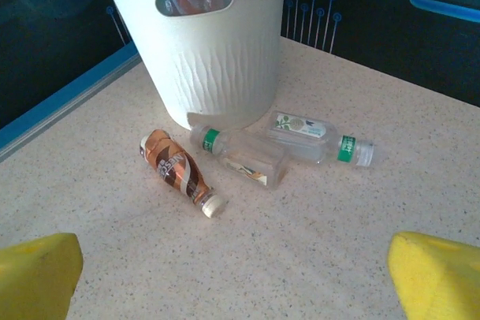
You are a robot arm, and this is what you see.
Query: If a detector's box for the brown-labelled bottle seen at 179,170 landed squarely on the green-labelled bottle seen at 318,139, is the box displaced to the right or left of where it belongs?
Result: Right.
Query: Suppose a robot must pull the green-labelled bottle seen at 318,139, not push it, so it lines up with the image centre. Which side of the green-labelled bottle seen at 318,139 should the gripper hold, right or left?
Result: Left.
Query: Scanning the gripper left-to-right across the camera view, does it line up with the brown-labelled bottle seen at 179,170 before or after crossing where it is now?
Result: Before.
